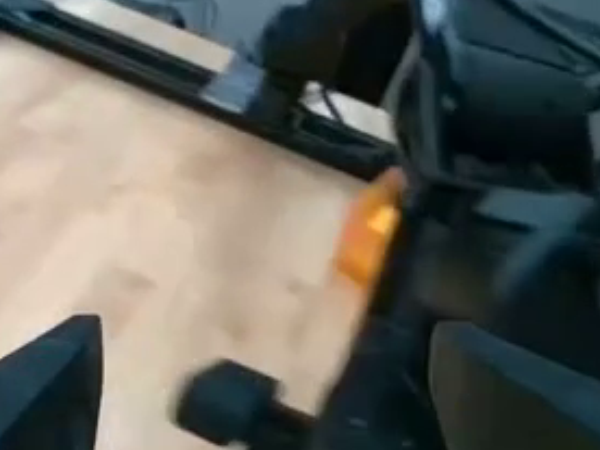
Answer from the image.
What is the Euclidean distance between the spot at pixel column 57, row 268 and the spot at pixel column 127, row 118 (cm)? Format: JSON
=> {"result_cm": 25.8}
Less than 41 centimeters between the lens and the spot at pixel column 242, row 172? Format: JSON
=> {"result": false}
How far does the spot at pixel column 357, row 190 sit from the spot at pixel column 344, row 127 (cm)? Format: JSON
=> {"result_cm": 9.9}
Need depth of the spot at pixel column 161, row 325 from the camera. In cm, please. Format: JSON
=> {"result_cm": 58.1}
The spot at pixel column 11, row 272 and the spot at pixel column 161, row 325: distance (cm)? Format: JSON
=> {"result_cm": 13.5}
I'm trying to tell which is farther from the camera, the spot at pixel column 127, row 118 or the spot at pixel column 11, row 272. Format: JSON
=> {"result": "spot at pixel column 127, row 118"}
